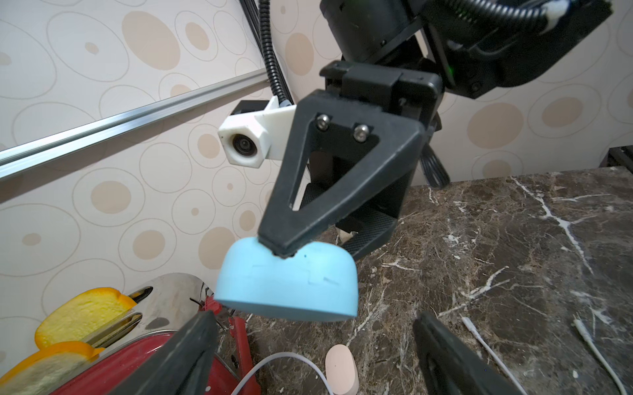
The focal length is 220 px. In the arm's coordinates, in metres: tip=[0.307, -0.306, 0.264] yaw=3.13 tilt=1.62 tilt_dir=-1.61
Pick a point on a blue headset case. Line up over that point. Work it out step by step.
Blue headset case: at (287, 288)
Where the gripper would land: (314, 322)
Error right in the image: about 0.001 m
Error up in the image: about -0.007 m (measured in the arm's xy plane; from this camera angle, the point appears above the landing spot)
Image right, in the arm's axes = (cos(yaw), sin(yaw)) = (cos(3.13), sin(3.13)) = (-1.000, 0.012)
Image up, in the arm's axes = (-sin(yaw), cos(yaw)) = (-0.012, -1.000)
Move = error right * image right + error up * image up = 0.001 * (-1.000, 0.012) + (-0.007) * (-0.012, -1.000) = (-0.001, 0.007) m
Target = tip + move = (0.307, -0.306) + (-0.001, 0.007) = (0.306, -0.299) m
Length of the move = sqrt((-0.001)^2 + 0.007^2) = 0.007 m
Lined up already (within 0.02 m)? 0.007 < 0.02, so yes
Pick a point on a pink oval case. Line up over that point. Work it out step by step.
Pink oval case: at (341, 368)
Where the gripper would land: (314, 322)
Error right in the image: about -0.059 m (measured in the arm's xy plane; from this camera angle, the point appears right of the landing spot)
Error up in the image: about 0.118 m (measured in the arm's xy plane; from this camera angle, the point appears below the landing spot)
Image right, in the arm's axes = (cos(yaw), sin(yaw)) = (cos(3.13), sin(3.13)) = (-1.000, 0.012)
Image up, in the arm's axes = (-sin(yaw), cos(yaw)) = (-0.012, -1.000)
Move = error right * image right + error up * image up = -0.059 * (-1.000, 0.012) + 0.118 * (-0.012, -1.000) = (0.058, -0.119) m
Target = tip + move = (0.307, -0.306) + (0.058, -0.119) = (0.365, -0.425) m
Length of the move = sqrt(0.058^2 + (-0.119)^2) = 0.132 m
Lined up already (within 0.02 m)? 0.132 >= 0.02, so no
